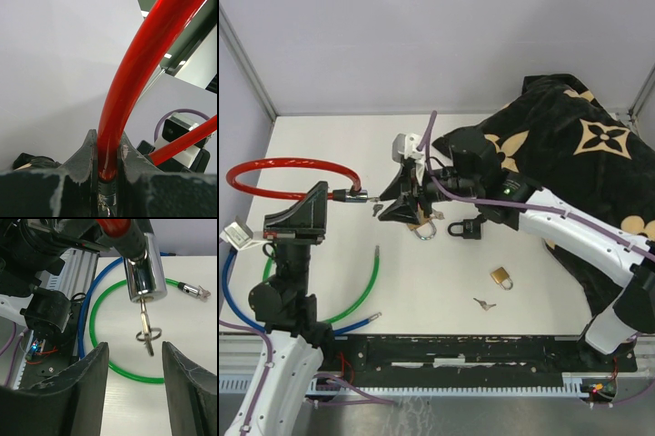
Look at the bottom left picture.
From the fingertips, the distance to the chrome barrel at x=144, y=270 comes to 54 millimeters.
